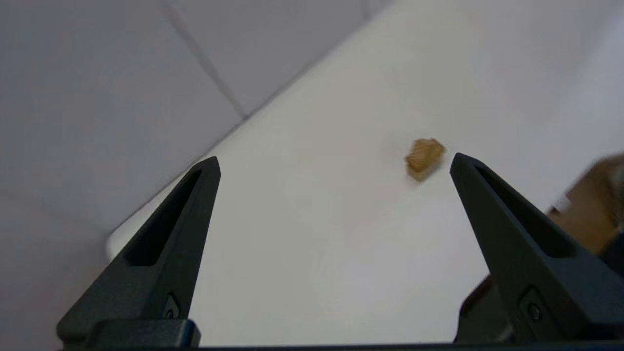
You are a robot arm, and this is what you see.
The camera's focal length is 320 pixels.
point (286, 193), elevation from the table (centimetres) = 0.0
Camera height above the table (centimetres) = 51.7
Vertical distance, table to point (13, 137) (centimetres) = 26.8
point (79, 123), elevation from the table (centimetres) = 22.6
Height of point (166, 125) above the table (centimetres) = 11.7
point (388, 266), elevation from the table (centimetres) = 0.0
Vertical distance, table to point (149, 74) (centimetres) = 21.9
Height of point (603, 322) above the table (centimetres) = 43.9
